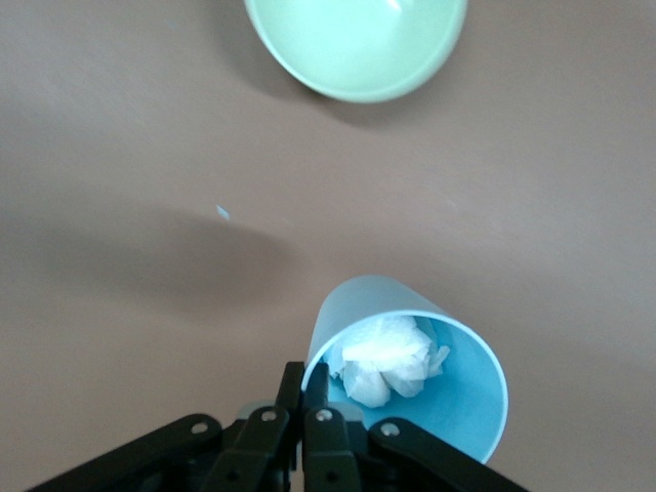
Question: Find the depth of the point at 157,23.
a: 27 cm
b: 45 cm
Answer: a

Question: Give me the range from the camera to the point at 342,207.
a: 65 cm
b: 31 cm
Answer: b

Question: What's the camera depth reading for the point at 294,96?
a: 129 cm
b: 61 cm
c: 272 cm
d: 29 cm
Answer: d

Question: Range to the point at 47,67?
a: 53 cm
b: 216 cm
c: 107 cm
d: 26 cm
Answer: d

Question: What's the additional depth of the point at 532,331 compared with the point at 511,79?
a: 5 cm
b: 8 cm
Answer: a

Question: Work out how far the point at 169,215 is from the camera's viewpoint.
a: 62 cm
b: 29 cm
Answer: b

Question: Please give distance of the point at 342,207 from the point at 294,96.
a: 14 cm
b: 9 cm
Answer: b

